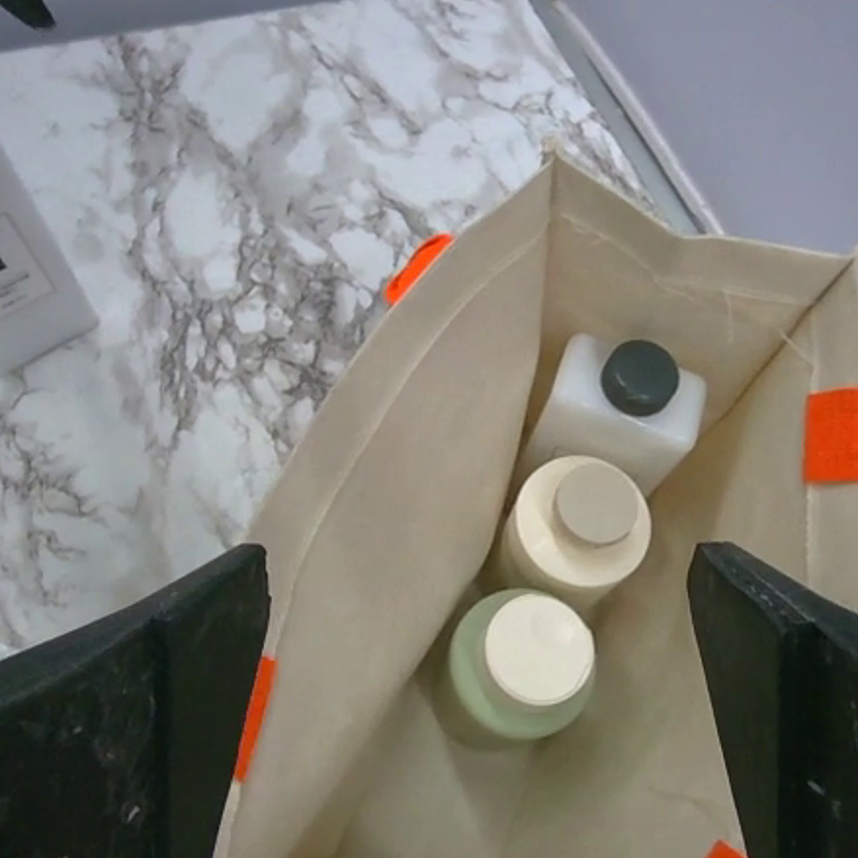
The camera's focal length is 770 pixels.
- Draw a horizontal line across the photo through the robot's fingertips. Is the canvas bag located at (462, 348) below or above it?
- above
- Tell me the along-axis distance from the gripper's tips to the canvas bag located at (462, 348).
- 16.7 centimetres
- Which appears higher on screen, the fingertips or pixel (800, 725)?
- the fingertips
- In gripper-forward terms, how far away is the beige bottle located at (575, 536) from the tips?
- 11.7 centimetres
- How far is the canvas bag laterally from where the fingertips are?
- left by 1.4 centimetres
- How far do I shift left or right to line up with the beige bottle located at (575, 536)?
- right by 3.6 centimetres
